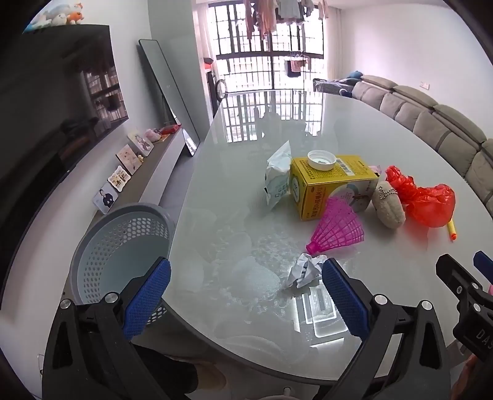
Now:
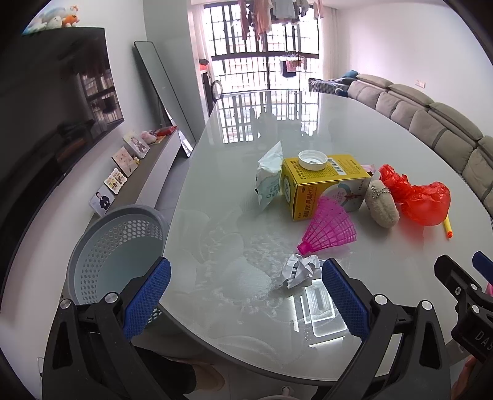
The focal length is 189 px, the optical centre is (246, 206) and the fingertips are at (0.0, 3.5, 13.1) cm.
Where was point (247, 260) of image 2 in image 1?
[256, 259]
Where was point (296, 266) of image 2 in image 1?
[305, 265]
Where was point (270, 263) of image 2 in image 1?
[278, 262]
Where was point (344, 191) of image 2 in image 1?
[352, 191]
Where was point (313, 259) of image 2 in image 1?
[322, 259]
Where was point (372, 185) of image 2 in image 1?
[380, 186]
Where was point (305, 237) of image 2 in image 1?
[314, 237]
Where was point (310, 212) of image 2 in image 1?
[318, 211]
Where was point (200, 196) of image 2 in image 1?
[207, 195]
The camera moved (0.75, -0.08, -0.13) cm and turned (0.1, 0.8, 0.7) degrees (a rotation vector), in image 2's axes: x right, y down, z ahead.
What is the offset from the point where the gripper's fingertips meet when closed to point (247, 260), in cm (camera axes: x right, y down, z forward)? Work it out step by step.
Match in image 1: (256, 259)
Lens distortion: small
With the camera's turn undone = (256, 259) rotated by (-0.1, -0.8, -0.7) degrees = (254, 259)
Shift in x = 254 - 247 = 7 px, too small to triangulate
Depth: about 23.0 cm
Right of the camera: about 0.2 cm
Down from the camera: about 6.8 cm
Offset = (right, down, depth) - fingertips = (0.2, 6.8, 23.0) - (0.0, 3.5, 13.1) = (0.2, 3.3, 9.9) cm
Between the fingers? no
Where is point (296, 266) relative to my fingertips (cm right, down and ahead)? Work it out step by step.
Match in image 1: (305, 265)
Lens distortion: small
With the camera's turn undone = (305, 265) rotated by (-0.1, -0.8, -0.7) degrees = (303, 264)
Shift in x = 303 - 296 = 7 px, too small to triangulate
Depth: about 18.7 cm
Right of the camera: about 5.2 cm
Down from the camera: about 6.3 cm
Offset = (right, down, depth) - fingertips = (5.2, 6.3, 18.7) - (0.0, 3.5, 13.1) = (5.2, 2.8, 5.6) cm
Between the fingers? no
